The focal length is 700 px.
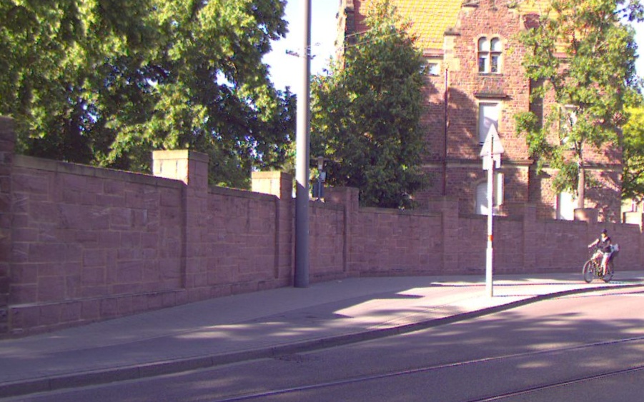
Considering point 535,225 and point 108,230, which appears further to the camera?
point 535,225

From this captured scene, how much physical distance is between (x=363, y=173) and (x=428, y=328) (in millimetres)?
14026

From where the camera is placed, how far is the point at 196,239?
13233mm

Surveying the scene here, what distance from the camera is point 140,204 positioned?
11.8 m

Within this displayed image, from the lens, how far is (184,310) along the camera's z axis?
1139 centimetres

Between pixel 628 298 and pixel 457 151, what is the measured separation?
90.7 ft

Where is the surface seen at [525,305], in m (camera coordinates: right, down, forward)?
(4.48, 2.20, 15.46)

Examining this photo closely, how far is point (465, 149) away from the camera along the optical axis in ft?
143

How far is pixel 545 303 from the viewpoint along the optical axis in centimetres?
1545

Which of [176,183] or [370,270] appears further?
[370,270]

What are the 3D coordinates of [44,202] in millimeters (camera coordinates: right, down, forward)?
(-3833, 18, 9657)

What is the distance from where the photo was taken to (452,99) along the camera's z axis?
4383cm

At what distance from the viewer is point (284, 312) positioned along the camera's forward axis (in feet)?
38.3

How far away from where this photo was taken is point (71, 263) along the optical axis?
10.1m

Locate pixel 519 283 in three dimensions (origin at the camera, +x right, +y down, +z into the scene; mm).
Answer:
(5430, 2212, 19444)

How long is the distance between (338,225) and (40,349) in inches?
535

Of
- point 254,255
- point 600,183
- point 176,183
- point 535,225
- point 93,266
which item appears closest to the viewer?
point 93,266

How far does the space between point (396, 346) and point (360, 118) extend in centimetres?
1736

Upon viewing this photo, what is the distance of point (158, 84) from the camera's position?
31.8 m

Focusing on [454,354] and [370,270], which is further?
[370,270]

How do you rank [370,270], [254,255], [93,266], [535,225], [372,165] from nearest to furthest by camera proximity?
1. [93,266]
2. [254,255]
3. [370,270]
4. [372,165]
5. [535,225]

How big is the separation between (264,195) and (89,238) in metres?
6.21

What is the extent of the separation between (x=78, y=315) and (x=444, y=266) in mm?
16264
